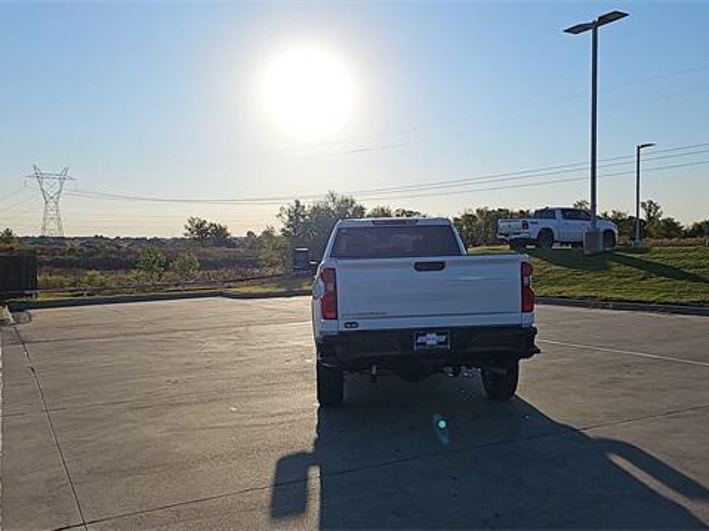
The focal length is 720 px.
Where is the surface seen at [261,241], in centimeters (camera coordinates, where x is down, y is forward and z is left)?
(-184, 5620, 722)

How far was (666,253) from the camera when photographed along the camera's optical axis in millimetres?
24302

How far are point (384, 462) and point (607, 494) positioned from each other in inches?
68.5

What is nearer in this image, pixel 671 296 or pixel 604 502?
pixel 604 502

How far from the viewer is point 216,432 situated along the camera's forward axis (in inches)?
272

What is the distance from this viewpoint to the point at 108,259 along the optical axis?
70899mm

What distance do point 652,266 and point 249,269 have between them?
107ft

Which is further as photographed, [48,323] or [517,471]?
[48,323]

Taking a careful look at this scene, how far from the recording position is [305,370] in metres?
10.4

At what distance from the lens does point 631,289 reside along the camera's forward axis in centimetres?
2037

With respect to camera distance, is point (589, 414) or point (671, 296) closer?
point (589, 414)

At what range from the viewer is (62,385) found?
9.96 m

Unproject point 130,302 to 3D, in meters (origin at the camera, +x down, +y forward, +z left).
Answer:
(1.42, 27.93, 8.52)

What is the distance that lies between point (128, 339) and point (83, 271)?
4922 cm

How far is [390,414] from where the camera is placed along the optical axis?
7.36 metres

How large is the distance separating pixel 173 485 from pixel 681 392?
5.60 m

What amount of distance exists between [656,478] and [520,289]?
2.30m

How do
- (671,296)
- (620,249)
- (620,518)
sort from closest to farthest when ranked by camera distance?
(620,518) < (671,296) < (620,249)

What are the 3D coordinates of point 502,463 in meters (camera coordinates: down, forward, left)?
(1.53, 5.47, -1.14)

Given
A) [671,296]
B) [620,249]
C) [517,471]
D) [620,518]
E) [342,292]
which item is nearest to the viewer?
[620,518]

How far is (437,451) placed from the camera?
5.88 metres

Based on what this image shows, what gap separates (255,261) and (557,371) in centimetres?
6044

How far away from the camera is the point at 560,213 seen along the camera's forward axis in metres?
29.0
